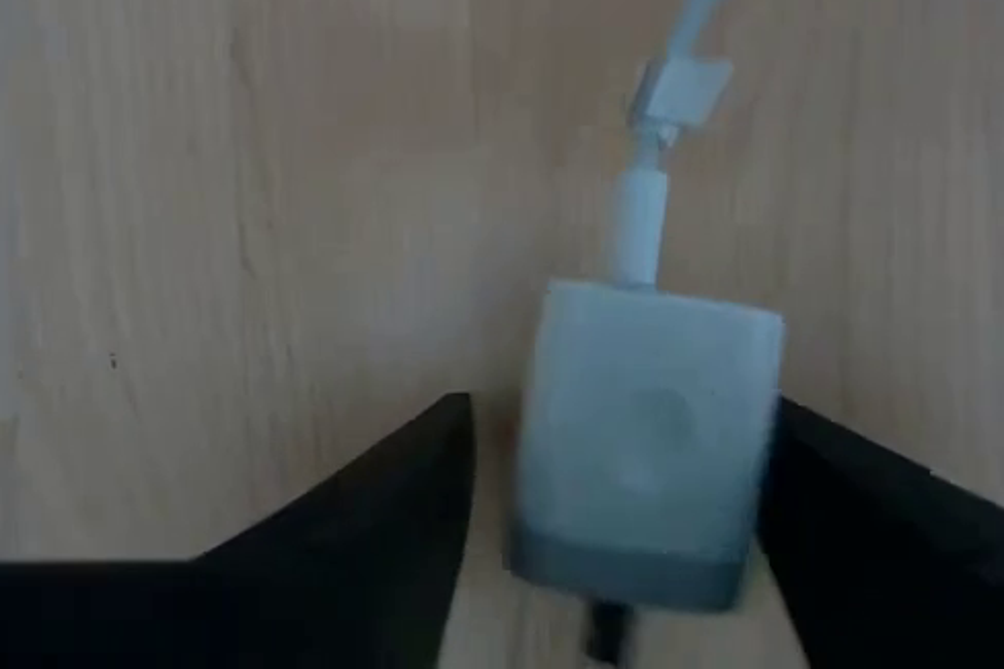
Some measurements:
- the small white charger block_width (mm): 32
- viewer distance to the small white charger block (mm): 88
